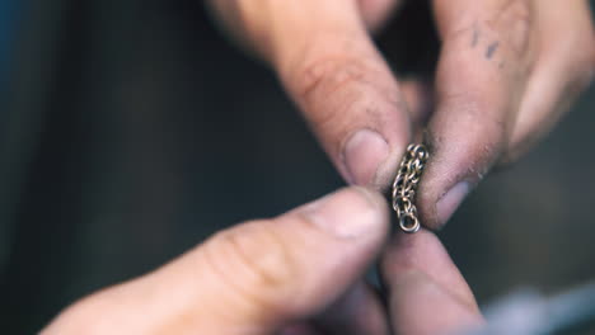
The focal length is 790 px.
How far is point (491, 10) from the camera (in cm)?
19.0
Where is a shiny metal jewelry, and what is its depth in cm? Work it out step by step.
Position in the image: (408, 187)
Edge pixels: (403, 230), (415, 145)
Apparent size = sqrt((415 - 403)**2 + (230 - 145)**2) = 86 px
True size ~ 1.8 cm
Distance from the camera = focal length * true size / apparent size = 790 * 1.8 / 86 = 16.5 cm
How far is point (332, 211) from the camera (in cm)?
14.0
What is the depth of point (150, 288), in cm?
13.4
